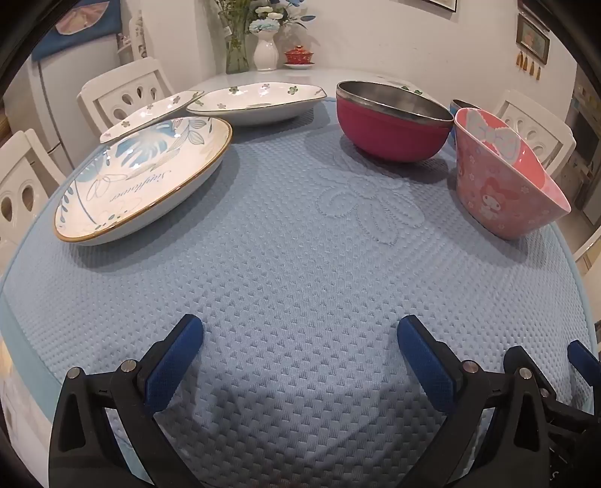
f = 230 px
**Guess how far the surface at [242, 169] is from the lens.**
It's 193 millimeters away.

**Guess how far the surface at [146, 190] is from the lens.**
It's 171 millimeters away.

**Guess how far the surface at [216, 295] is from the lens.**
It's 121 millimeters away.

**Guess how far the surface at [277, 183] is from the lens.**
It's 179 millimeters away.

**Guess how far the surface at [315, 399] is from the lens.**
It's 90 millimeters away.

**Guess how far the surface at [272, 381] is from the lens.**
It's 95 millimeters away.

